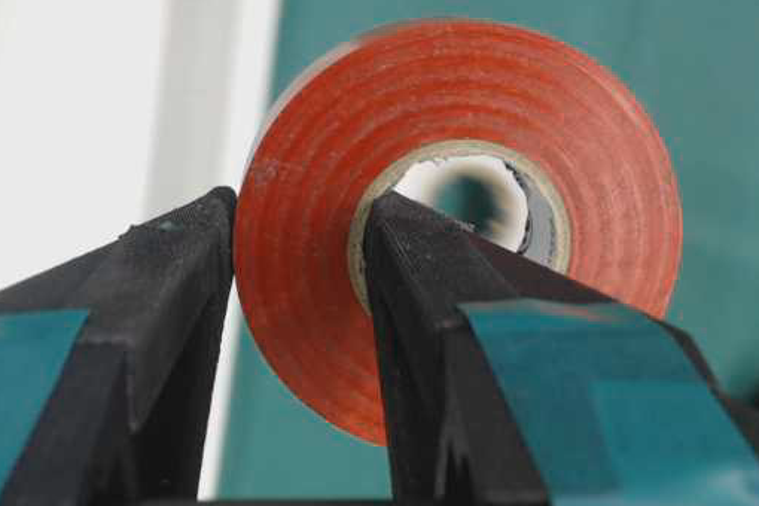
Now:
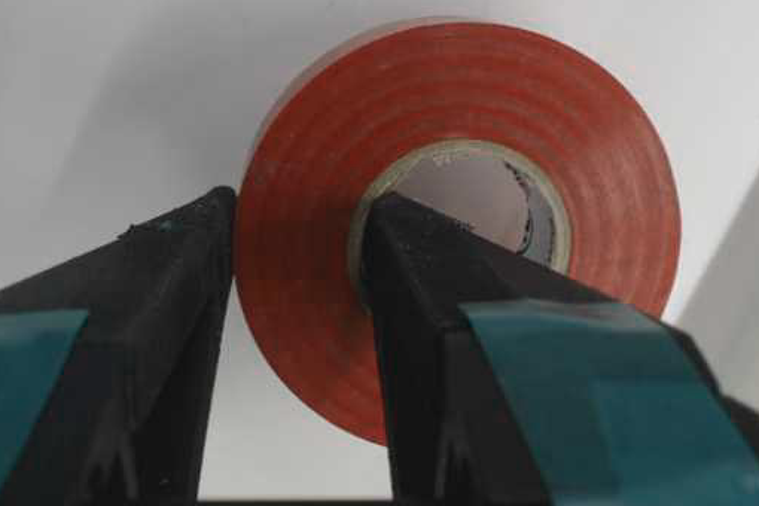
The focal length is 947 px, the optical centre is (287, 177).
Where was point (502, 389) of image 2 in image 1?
on the gripper
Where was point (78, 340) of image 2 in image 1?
on the gripper
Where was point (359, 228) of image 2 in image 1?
moved
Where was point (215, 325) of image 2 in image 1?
on the gripper
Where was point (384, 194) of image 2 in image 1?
moved
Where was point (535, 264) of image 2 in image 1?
on the gripper
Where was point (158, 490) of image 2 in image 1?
on the gripper
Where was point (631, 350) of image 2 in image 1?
on the gripper
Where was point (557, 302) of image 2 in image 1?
on the gripper
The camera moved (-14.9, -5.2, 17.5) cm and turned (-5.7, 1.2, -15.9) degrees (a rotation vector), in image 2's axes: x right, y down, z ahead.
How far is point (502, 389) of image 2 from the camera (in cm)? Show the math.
In image 1: it moves with the camera, so can't triangulate
Depth by eye ~ 8.3 cm
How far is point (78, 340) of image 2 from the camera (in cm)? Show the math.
In image 1: it moves with the camera, so can't triangulate
Depth by eye ~ 8.7 cm
